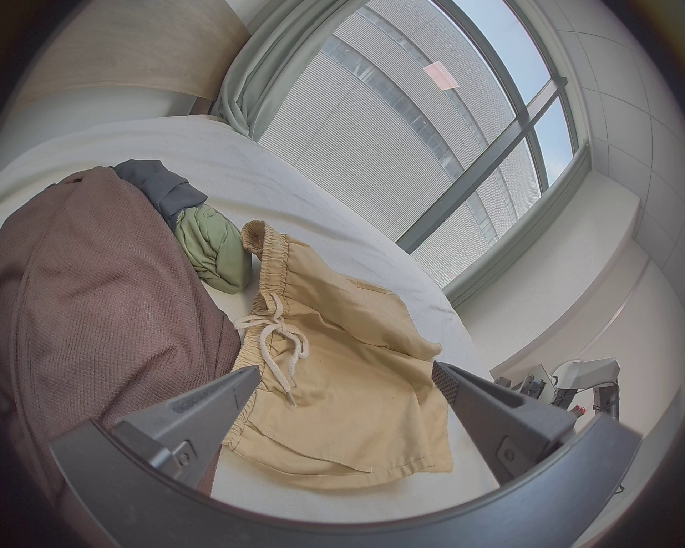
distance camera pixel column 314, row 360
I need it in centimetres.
22 cm

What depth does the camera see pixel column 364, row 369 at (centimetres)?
26 cm

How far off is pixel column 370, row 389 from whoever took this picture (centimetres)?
24 cm

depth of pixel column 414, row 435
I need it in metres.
0.22 m

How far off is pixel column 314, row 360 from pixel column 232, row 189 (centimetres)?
39 cm

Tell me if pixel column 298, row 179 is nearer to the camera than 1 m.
yes

